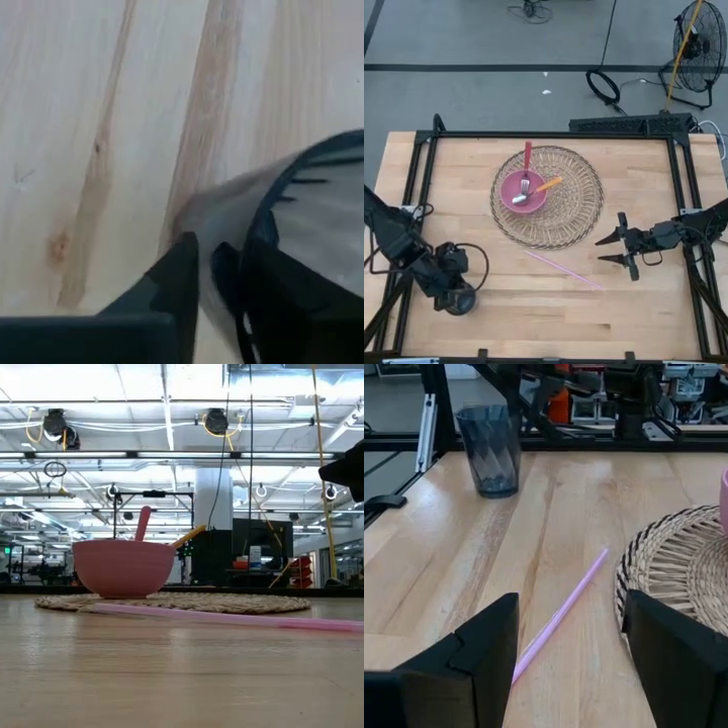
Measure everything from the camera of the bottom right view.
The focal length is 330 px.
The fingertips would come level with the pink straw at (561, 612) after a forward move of 15.1 cm.
